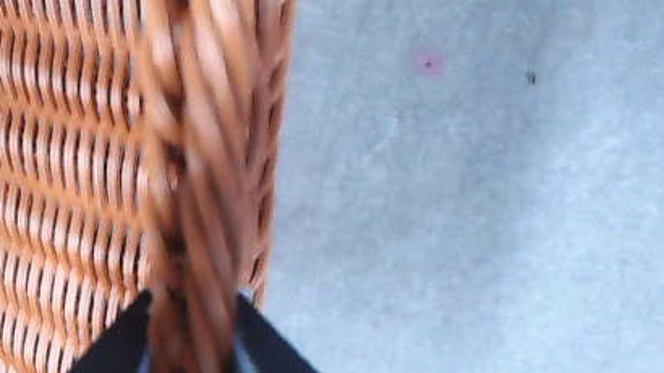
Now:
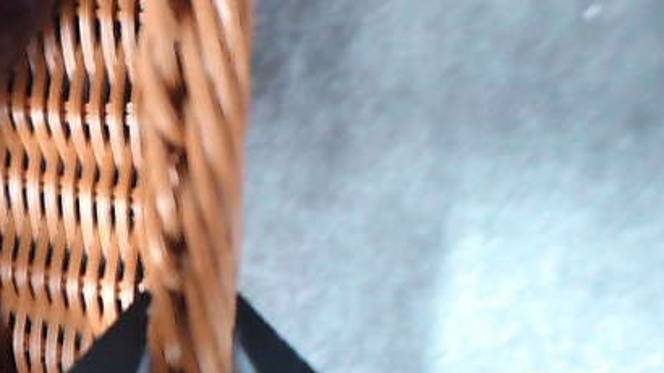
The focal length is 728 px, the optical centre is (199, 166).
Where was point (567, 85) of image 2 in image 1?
out of view
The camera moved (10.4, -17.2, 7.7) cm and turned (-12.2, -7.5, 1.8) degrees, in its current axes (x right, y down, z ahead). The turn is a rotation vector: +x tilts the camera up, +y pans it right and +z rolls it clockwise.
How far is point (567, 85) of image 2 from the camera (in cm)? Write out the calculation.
Same point in image 1: out of view, so can't triangulate
Depth by eye ≈ 13.8 cm
